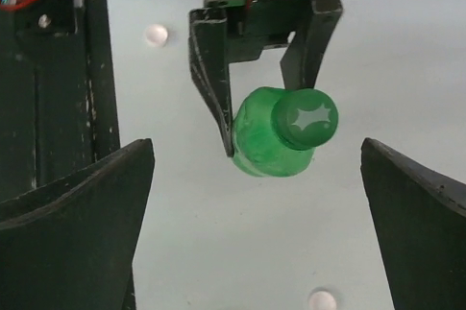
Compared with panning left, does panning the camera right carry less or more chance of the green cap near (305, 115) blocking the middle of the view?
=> more
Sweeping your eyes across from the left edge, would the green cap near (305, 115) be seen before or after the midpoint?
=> after
